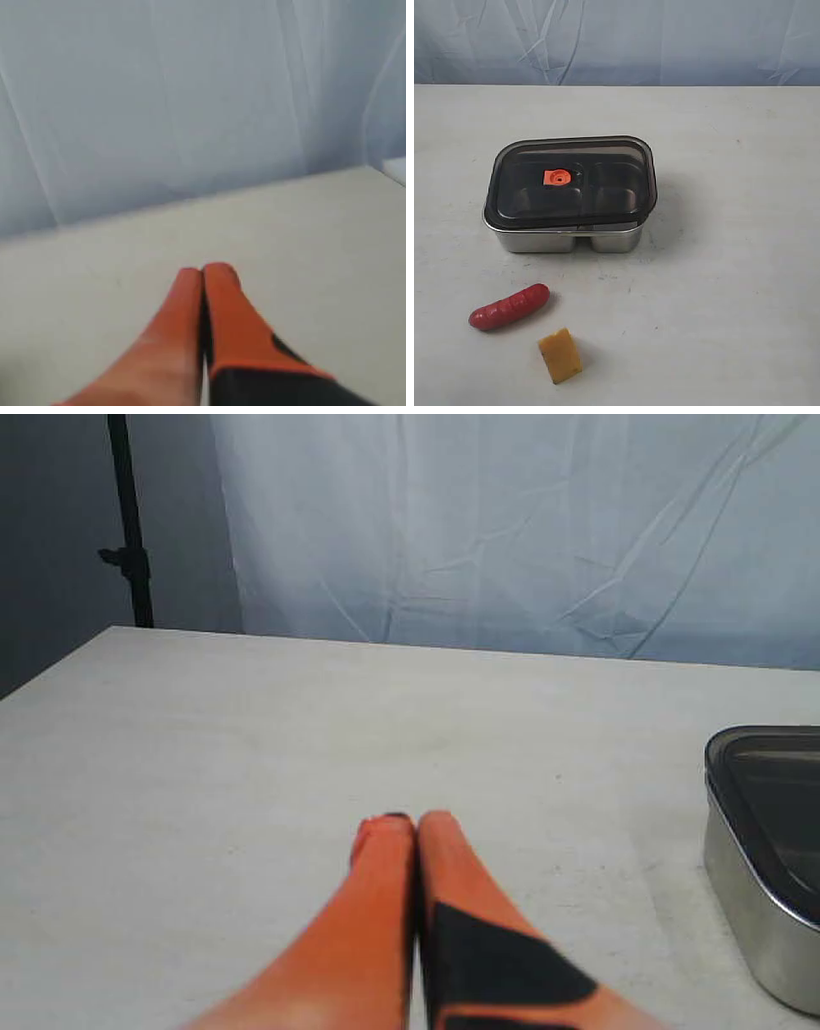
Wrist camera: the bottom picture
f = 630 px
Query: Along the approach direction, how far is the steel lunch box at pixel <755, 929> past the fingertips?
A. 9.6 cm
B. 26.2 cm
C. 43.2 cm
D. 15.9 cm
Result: D. 15.9 cm
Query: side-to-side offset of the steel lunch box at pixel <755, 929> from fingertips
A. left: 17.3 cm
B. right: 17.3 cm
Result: B. right: 17.3 cm
